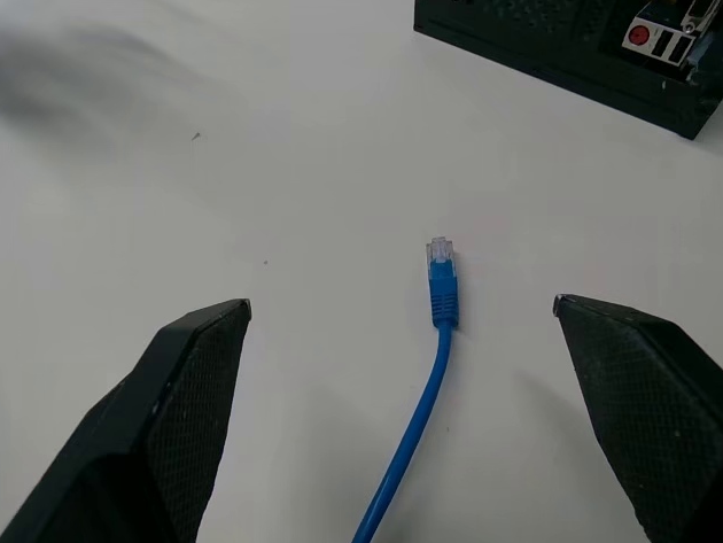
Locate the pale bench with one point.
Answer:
(284, 168)

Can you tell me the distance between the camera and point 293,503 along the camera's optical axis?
0.130 metres

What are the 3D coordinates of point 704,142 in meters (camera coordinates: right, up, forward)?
(0.180, 0.068, 0.237)

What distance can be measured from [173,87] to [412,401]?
0.237 metres

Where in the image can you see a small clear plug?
(441, 249)

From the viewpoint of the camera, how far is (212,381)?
7.9 cm

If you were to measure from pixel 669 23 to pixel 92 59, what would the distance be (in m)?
0.335

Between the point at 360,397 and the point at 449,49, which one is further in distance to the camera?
the point at 449,49

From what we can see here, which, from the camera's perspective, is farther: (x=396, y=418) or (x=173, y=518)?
(x=396, y=418)

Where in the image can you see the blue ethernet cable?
(425, 397)

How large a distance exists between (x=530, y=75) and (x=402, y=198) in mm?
132

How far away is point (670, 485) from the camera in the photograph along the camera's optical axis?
0.065 m

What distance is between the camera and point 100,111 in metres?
0.263

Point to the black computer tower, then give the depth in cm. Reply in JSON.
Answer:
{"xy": [569, 47], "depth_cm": 25.0}

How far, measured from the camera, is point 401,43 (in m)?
0.301

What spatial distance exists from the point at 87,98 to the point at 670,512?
32.5 centimetres

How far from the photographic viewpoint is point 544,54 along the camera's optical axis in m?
0.261

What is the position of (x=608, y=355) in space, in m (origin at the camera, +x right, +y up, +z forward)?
(0.044, -0.015, 0.081)

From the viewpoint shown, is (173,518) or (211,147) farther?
(211,147)

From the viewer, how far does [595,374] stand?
8.7 cm

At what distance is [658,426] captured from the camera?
0.068 m
